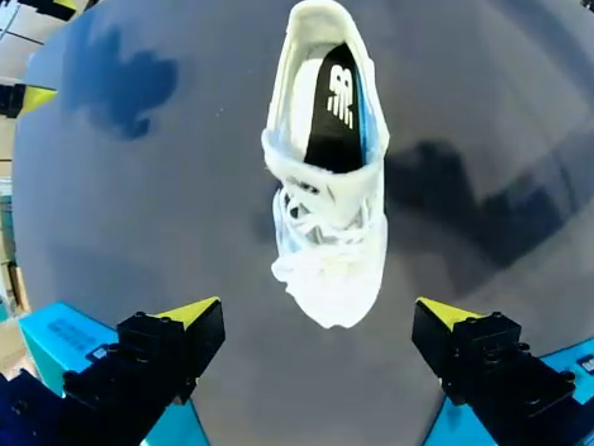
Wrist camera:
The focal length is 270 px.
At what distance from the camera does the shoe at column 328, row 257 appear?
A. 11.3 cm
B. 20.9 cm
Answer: B
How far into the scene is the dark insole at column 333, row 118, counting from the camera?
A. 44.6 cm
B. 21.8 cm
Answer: B
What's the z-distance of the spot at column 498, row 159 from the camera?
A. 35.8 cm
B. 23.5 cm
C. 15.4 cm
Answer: B
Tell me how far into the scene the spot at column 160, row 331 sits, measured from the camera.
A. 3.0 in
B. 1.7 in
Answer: A
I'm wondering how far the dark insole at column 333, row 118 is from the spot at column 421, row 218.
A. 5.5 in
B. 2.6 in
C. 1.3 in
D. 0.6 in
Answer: A
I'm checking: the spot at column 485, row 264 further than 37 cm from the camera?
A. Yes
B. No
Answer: B
